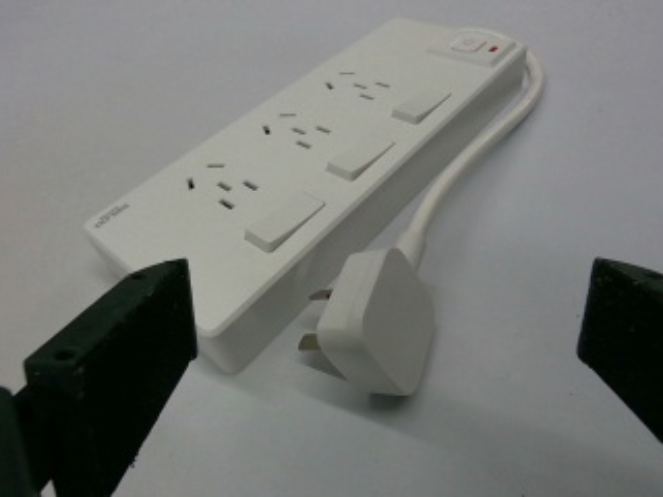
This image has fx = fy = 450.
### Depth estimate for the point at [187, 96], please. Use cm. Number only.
28.9

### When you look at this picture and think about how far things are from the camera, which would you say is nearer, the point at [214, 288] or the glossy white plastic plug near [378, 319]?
glossy white plastic plug near [378, 319]

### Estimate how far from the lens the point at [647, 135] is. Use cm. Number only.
20.4

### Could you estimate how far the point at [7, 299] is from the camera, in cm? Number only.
19.3

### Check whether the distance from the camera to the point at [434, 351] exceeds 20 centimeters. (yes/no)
no

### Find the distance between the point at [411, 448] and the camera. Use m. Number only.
0.130

